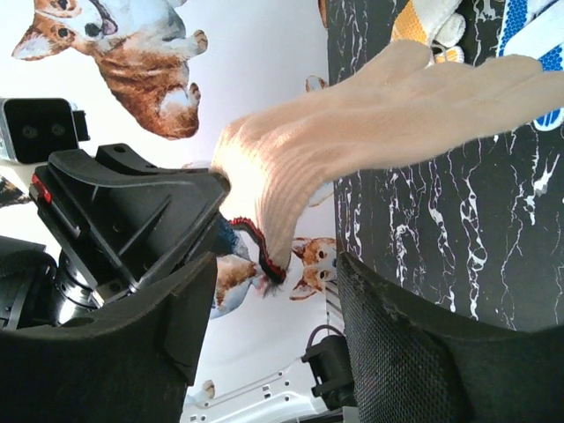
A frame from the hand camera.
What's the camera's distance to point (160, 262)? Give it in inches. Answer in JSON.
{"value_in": 7.3}
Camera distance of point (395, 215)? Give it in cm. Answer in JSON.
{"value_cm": 52.1}
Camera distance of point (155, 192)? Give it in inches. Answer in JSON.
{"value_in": 7.4}
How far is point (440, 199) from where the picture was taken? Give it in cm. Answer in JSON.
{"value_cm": 42.3}
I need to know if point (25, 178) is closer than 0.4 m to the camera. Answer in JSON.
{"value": true}
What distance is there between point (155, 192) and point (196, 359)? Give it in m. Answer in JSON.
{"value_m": 0.103}
